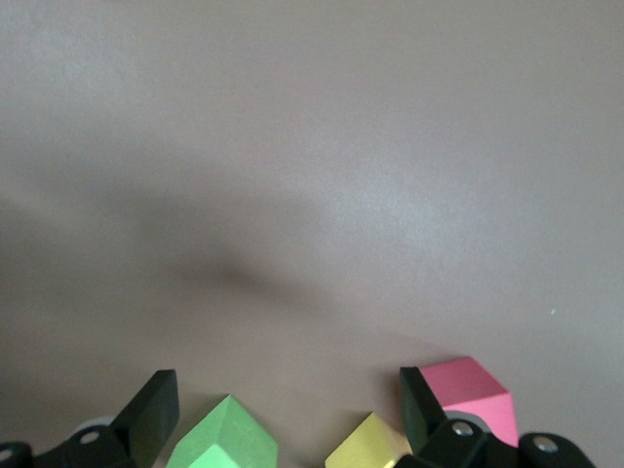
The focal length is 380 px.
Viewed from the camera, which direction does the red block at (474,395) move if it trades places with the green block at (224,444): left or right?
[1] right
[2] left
2
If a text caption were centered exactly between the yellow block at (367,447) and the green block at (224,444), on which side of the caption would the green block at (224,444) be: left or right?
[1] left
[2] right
1
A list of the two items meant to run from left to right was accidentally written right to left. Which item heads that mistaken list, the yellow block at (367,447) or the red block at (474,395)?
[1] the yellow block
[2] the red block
2
